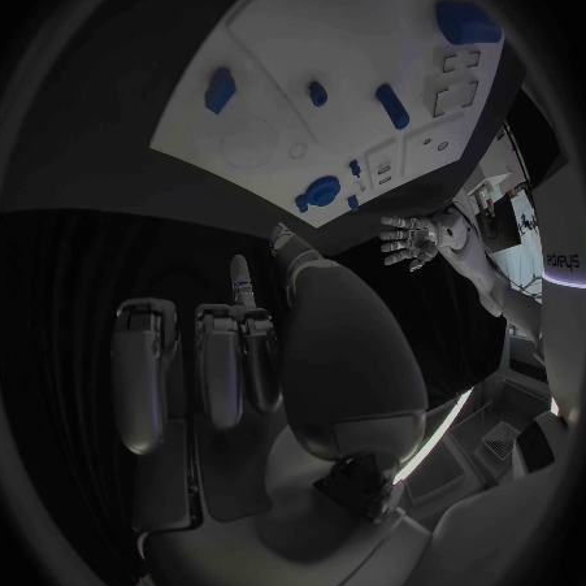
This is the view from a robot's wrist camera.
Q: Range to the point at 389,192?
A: Close to 0.357 m.
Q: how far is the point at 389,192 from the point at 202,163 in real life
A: Roughly 0.397 m.
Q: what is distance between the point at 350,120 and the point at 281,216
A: Around 0.213 m.
